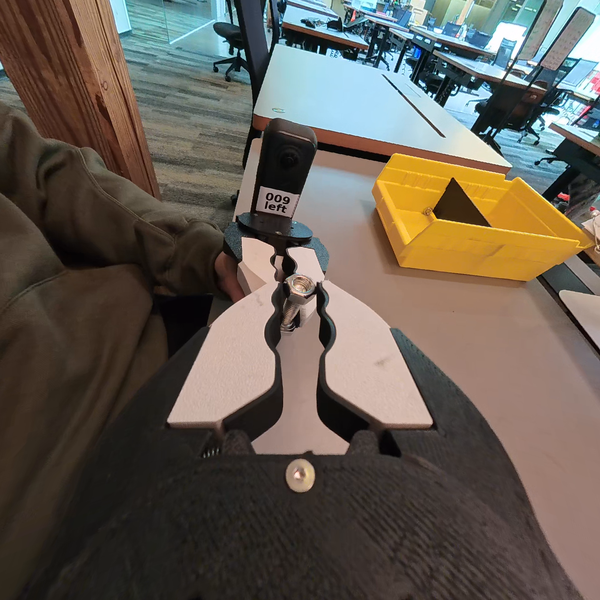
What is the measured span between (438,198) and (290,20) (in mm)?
2808

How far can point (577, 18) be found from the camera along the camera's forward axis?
185.3 centimetres

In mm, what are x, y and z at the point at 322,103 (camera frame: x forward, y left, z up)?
(798, -71, 622)

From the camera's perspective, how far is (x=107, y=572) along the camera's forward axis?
0.039 metres

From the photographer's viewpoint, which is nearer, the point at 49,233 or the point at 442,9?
the point at 49,233

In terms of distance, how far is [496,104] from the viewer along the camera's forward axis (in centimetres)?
260.0

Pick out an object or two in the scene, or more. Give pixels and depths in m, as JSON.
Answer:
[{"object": "silver hex nut", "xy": [298, 288], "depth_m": 0.139}, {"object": "yellow plastic bin", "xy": [480, 233], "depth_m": 0.363}]

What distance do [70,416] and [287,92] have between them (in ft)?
3.208

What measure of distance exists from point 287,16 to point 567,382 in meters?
3.416

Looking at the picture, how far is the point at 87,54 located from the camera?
0.501 m

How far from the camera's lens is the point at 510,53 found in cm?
385.4

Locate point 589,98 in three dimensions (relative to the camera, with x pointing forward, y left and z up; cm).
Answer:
(336.2, -386.3, 268.6)

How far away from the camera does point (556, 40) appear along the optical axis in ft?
6.396

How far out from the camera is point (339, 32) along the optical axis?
2.351 m

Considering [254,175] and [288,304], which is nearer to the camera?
[288,304]

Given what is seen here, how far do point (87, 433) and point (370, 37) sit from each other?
21.109ft

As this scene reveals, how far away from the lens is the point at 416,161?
479 millimetres

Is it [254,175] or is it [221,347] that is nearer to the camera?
[221,347]
